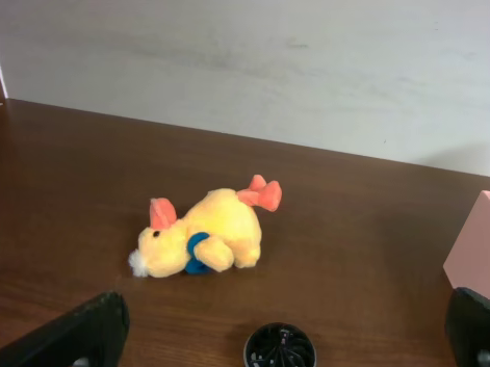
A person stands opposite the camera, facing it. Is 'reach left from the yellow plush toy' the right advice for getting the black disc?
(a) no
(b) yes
(b) yes
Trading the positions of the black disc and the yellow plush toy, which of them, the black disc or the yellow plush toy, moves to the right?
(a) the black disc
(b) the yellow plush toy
(b) the yellow plush toy
